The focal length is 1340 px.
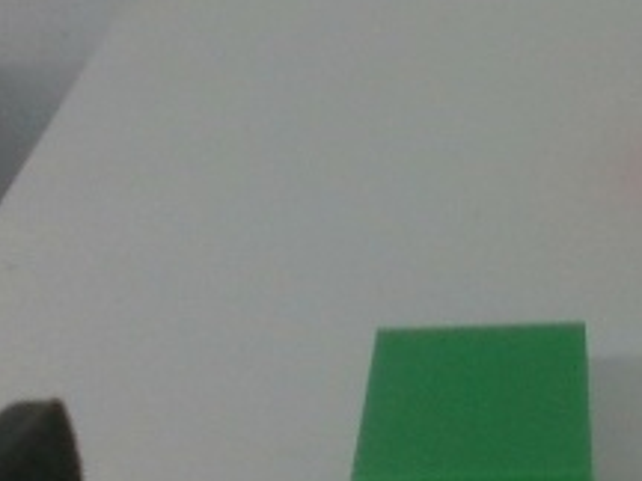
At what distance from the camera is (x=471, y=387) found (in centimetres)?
30.9

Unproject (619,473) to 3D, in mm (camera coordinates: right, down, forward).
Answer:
(77, 60, 348)

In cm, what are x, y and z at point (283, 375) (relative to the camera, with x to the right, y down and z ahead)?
(-1.1, 4.0, 40.5)

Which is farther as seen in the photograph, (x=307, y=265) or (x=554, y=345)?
(x=307, y=265)

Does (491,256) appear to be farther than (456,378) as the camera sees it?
Yes

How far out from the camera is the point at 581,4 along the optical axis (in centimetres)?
60.6

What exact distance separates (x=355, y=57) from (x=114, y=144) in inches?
4.44

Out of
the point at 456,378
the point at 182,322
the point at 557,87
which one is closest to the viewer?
the point at 456,378

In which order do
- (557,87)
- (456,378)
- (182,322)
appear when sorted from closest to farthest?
(456,378) < (182,322) < (557,87)

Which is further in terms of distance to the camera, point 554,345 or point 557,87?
point 557,87

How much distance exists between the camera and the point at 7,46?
69.7 centimetres

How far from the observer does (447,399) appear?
1.009ft

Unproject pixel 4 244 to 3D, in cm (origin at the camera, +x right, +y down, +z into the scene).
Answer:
(-11.1, 0.1, 49.1)

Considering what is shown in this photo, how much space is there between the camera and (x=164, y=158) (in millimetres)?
529

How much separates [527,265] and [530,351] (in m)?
0.119

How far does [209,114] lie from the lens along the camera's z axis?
1.828 feet

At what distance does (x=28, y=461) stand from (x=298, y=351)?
30.6 cm

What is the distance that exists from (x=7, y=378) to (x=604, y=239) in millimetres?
191

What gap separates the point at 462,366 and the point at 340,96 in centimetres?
25.6

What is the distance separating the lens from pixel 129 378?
1.361 ft

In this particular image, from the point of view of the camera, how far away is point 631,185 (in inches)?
18.15

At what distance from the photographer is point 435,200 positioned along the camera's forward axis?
1.558ft

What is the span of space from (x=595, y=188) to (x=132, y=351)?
166mm
